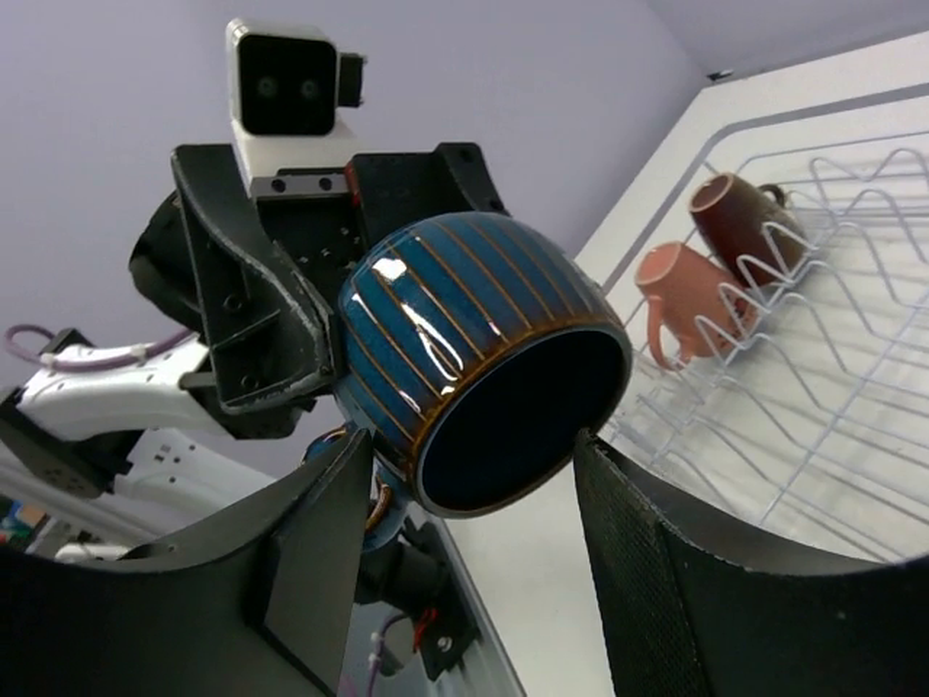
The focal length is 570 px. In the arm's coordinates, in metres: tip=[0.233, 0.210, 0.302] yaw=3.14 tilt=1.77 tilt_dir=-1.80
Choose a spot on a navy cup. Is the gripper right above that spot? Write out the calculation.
Navy cup: pixel (488, 352)
Spot straight below the gripper: (470, 426)
Offset right in the picture ≈ 0.019 m
Offset up in the picture ≈ 0.003 m
Picture right, in the arm's axes = (cos(yaw), sin(yaw)) = (cos(3.14), sin(3.14)) = (-1.000, 0.002)
Picture up, in the arm's axes = (-sin(yaw), cos(yaw)) = (-0.002, -1.000)
Move = offset right · picture right + offset up · picture up = 0.019 · (-1.000, 0.002) + 0.003 · (-0.002, -1.000) = (-0.019, -0.003) m
Target = tip + move = (0.233, 0.210) + (-0.019, -0.003) = (0.214, 0.207) m
Length of the move = √((-0.019)² + (-0.003)²) = 0.019 m
Lined up (within 0.02 m)? 0.019 < 0.02, so yes
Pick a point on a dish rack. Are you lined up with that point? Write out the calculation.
Dish rack: pixel (799, 431)
Spot straight below the gripper: (470, 426)
Offset right in the picture ≈ 0.032 m
Offset up in the picture ≈ 0.195 m
Picture right, in the arm's axes = (cos(yaw), sin(yaw)) = (cos(3.14), sin(3.14)) = (-1.000, 0.002)
Picture up, in the arm's axes = (-sin(yaw), cos(yaw)) = (-0.002, -1.000)
Move = offset right · picture right + offset up · picture up = 0.032 · (-1.000, 0.002) + 0.195 · (-0.002, -1.000) = (-0.032, -0.195) m
Target = tip + move = (0.233, 0.210) + (-0.032, -0.195) = (0.201, 0.015) m
Length of the move = √((-0.032)² + (-0.195)²) = 0.198 m
Lined up (within 0.02 m)? 0.198 ≥ 0.02, so no
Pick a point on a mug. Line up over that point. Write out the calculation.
Mug: pixel (682, 283)
Spot straight below the gripper: (470, 426)
Offset right in the picture ≈ 0.038 m
Offset up in the picture ≈ 0.287 m
Picture right, in the arm's axes = (cos(yaw), sin(yaw)) = (cos(3.14), sin(3.14)) = (-1.000, 0.002)
Picture up, in the arm's axes = (-sin(yaw), cos(yaw)) = (-0.002, -1.000)
Move = offset right · picture right + offset up · picture up = 0.038 · (-1.000, 0.002) + 0.287 · (-0.002, -1.000) = (-0.039, -0.287) m
Target = tip + move = (0.233, 0.210) + (-0.039, -0.287) = (0.194, -0.077) m
Length of the move = √((-0.039)² + (-0.287)²) = 0.290 m
Lined up to begin with (within 0.02 m)? 0.290 ≥ 0.02, so no
